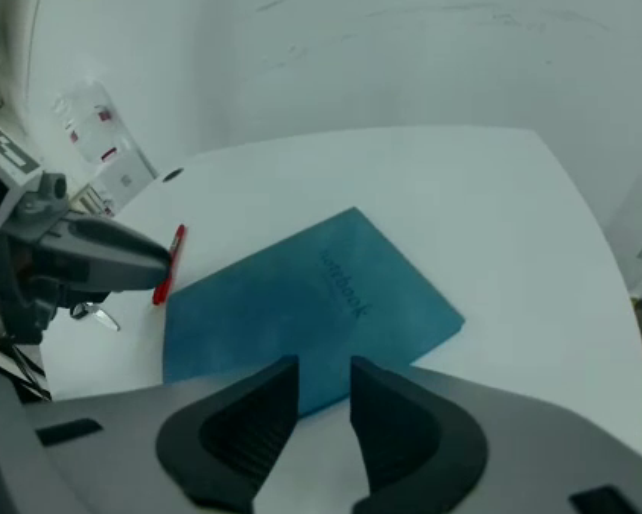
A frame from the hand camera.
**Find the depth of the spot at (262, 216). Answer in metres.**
It's roughly 0.283 metres from the lens.

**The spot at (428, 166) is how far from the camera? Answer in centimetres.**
The camera is 26.6 centimetres from the spot at (428, 166).

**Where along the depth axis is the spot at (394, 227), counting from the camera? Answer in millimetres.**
It's about 214 millimetres away.

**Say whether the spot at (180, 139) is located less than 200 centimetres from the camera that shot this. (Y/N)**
Y.

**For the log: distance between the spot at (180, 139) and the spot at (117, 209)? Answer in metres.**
I get 0.659 metres.

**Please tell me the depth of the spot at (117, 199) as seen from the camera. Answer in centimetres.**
Approximately 103.9 centimetres.

